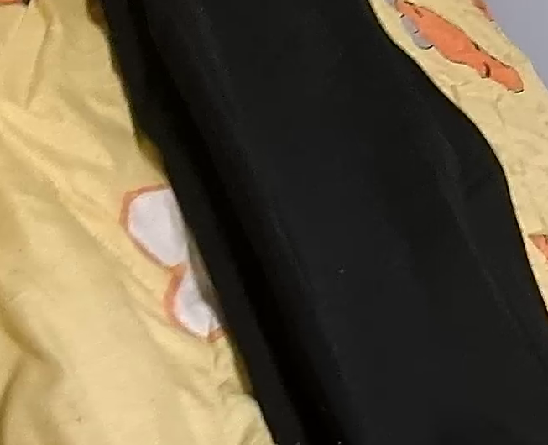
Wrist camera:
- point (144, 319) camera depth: 15 cm
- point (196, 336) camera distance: 16 cm
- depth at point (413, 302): 19 cm
